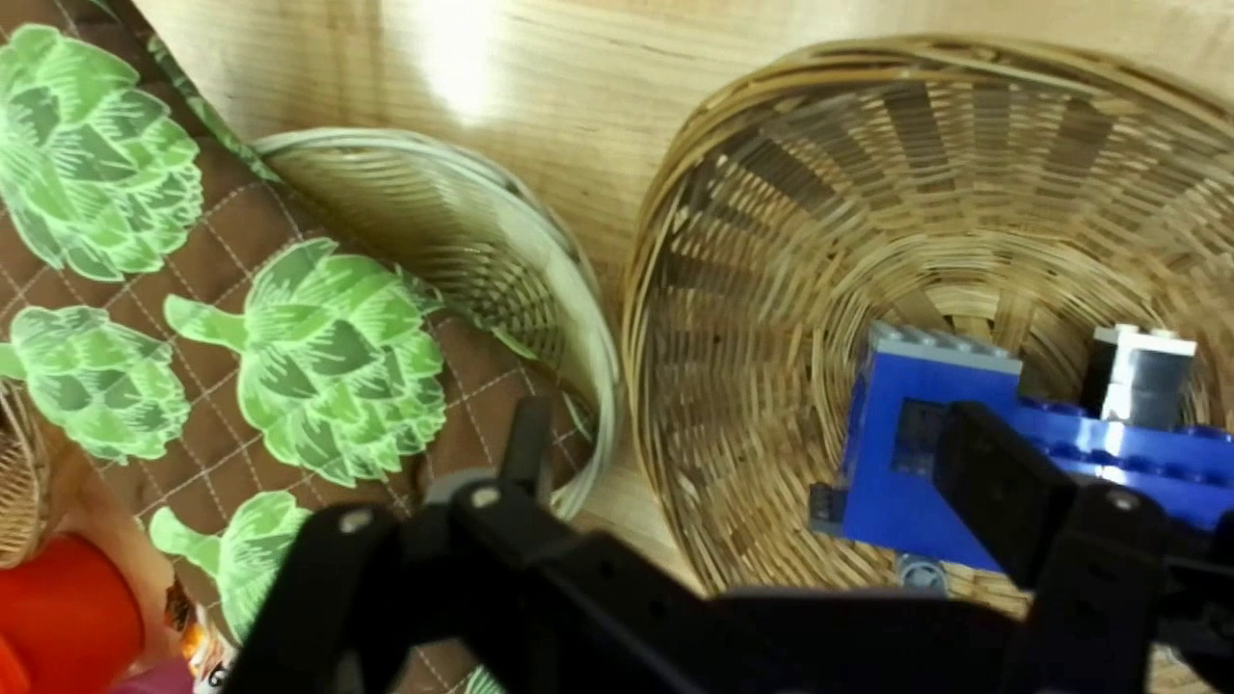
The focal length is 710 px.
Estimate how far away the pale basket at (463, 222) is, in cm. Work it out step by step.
Real size: about 13.2 cm
Edges: (359, 128), (617, 437)
Apparent size = sqrt((617 - 359)^2 + (437 - 128)^2) = 403 px
Depth = focal length * real size / apparent size = 710 * 13.2 / 403 = 23.3 cm
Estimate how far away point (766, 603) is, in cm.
9.3
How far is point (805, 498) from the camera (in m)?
0.245
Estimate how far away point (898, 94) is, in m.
0.158
